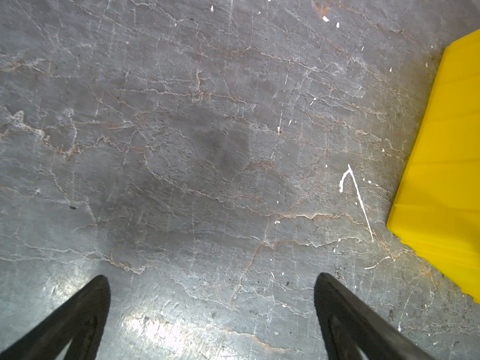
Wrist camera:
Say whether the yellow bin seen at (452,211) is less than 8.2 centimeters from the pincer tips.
No.

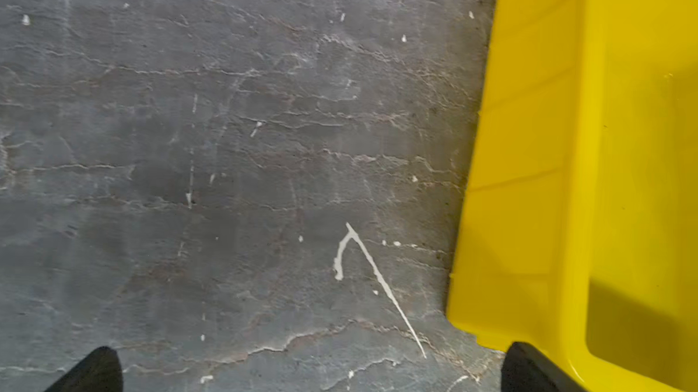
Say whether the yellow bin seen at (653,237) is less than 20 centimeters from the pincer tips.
No.

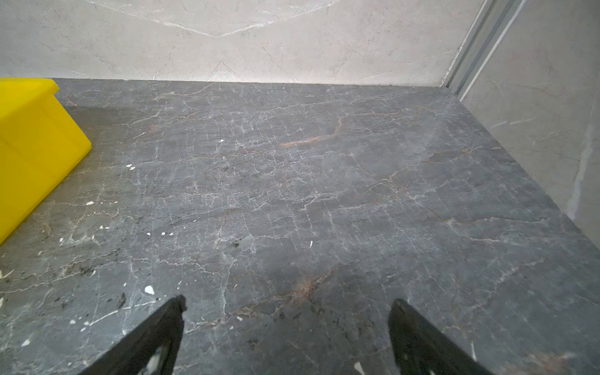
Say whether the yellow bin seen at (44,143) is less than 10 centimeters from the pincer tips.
No.

